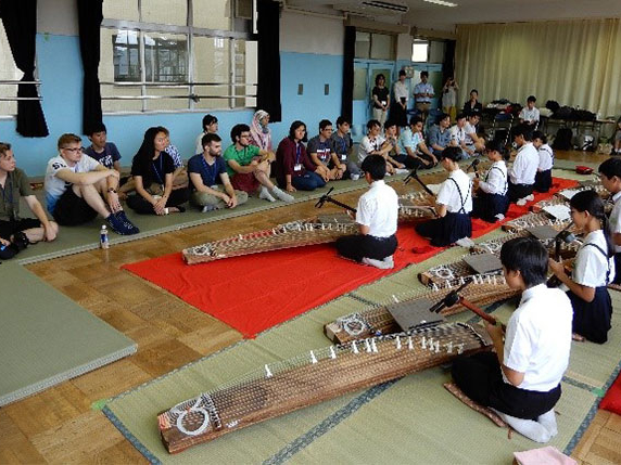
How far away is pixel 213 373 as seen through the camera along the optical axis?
281cm

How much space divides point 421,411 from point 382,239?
1.93 meters

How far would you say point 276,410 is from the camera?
2.36 meters

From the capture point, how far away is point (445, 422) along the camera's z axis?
2.47 metres

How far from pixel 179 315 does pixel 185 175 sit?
297cm

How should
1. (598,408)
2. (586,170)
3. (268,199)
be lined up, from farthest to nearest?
(586,170) → (268,199) → (598,408)

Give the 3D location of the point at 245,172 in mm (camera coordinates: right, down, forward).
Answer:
(-763, -705, 6399)

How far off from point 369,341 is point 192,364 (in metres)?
0.95

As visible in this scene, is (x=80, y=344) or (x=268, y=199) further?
(x=268, y=199)

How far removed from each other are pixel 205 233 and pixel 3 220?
65.3 inches

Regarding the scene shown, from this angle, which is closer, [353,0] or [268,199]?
[268,199]

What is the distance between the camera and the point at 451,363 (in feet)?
9.41

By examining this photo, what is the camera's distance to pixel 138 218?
5.46m

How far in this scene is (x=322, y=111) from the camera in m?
10.6

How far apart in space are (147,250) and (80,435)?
2400mm

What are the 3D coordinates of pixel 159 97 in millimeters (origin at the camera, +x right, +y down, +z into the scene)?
(-2146, -1924, 7685)

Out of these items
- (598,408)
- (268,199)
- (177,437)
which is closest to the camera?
(177,437)

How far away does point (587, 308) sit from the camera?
317cm

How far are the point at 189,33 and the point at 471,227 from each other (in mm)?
5246

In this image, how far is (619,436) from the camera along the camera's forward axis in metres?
2.43

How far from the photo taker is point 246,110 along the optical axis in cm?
912

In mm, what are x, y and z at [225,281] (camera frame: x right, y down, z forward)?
(-623, 358, 3965)

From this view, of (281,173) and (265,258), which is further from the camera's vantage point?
(281,173)
